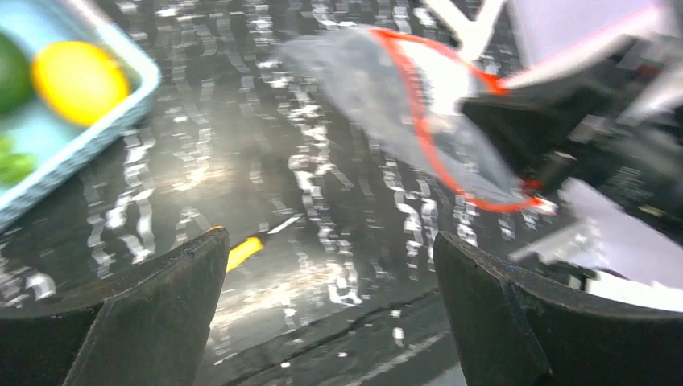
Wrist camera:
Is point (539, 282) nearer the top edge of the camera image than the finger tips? no
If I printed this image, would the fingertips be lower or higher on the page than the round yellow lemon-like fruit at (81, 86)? lower
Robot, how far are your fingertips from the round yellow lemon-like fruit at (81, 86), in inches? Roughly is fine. around 12 inches
